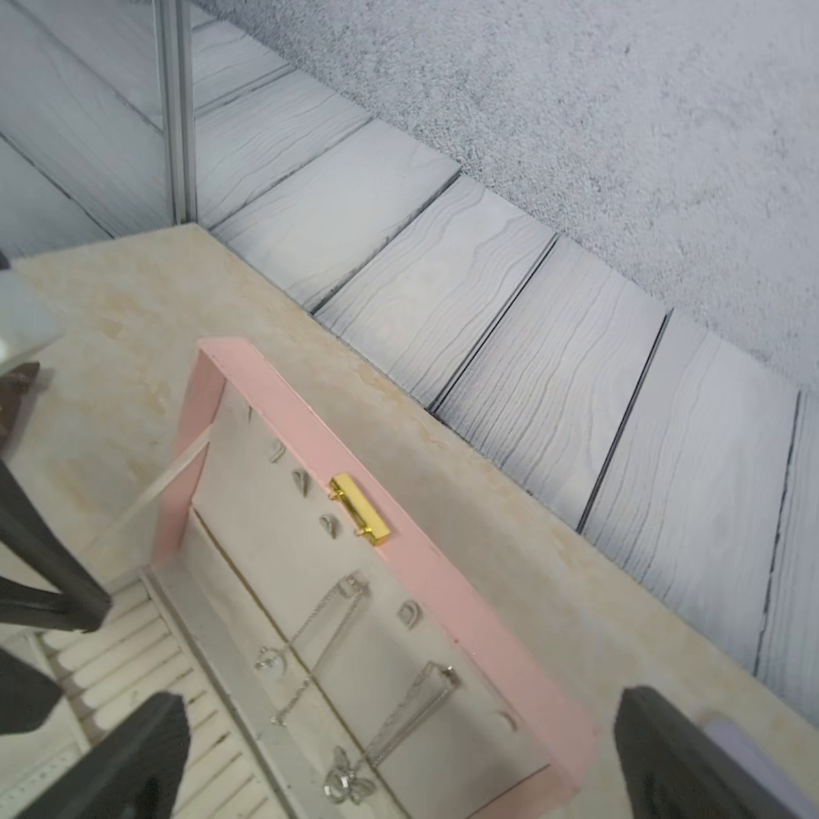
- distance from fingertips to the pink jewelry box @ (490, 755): 11.4 centimetres
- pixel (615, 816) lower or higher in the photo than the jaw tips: lower
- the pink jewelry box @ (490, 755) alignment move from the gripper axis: right 3.5 centimetres, down 9.8 centimetres
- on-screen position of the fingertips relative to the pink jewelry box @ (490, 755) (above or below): above
